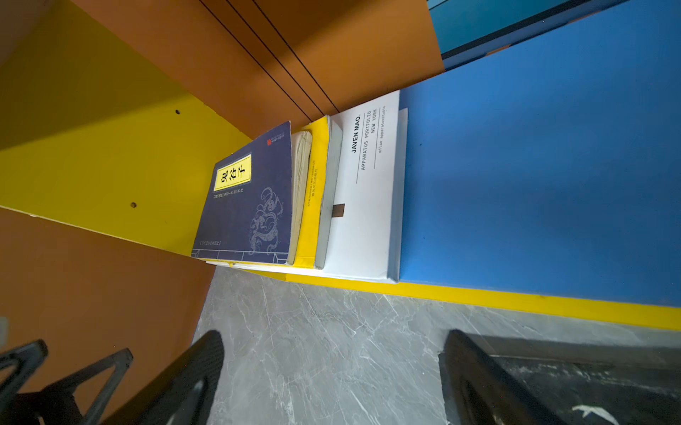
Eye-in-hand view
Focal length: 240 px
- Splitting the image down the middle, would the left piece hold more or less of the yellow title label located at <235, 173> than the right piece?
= more
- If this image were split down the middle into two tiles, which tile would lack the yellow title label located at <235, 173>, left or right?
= right
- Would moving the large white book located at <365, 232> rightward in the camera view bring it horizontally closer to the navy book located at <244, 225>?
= no
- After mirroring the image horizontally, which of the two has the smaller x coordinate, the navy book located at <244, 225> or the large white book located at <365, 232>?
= the large white book
